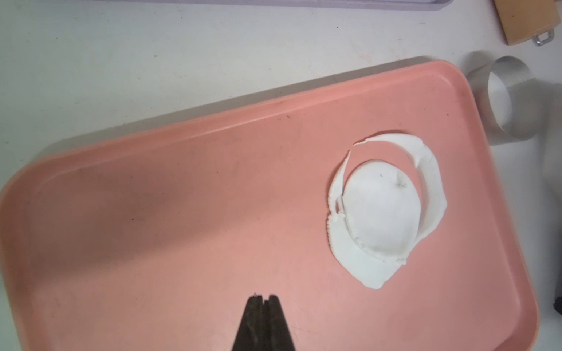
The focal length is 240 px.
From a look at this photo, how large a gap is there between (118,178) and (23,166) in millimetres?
55

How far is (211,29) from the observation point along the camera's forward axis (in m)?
0.183

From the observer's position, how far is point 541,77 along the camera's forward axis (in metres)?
0.296

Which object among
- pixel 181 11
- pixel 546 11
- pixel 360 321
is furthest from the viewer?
pixel 546 11

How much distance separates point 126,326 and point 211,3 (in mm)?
223

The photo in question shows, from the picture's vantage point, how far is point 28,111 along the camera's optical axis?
0.146m

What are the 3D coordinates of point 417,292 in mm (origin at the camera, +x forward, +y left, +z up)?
(221, -117, -94)

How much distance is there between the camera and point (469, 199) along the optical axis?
24.7 cm

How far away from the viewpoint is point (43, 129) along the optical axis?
0.485 feet

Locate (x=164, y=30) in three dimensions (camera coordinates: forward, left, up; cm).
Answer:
(17.3, 8.7, 10.0)

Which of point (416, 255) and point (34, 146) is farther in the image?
point (416, 255)

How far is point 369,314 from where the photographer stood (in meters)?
0.206

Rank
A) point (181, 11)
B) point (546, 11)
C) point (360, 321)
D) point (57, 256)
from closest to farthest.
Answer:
point (57, 256), point (181, 11), point (360, 321), point (546, 11)

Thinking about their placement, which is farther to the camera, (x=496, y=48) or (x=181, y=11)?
(x=496, y=48)

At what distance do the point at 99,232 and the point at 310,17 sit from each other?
223 mm

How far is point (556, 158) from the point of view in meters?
0.290

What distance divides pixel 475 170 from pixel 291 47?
21.2 cm

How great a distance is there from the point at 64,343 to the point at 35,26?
0.625ft

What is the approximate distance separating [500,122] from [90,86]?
0.375 metres

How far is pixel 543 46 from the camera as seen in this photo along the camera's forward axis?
0.990 ft

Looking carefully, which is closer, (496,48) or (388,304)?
(388,304)

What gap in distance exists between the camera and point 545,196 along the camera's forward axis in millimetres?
280

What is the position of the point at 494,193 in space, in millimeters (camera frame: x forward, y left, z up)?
(254, -209, -16)
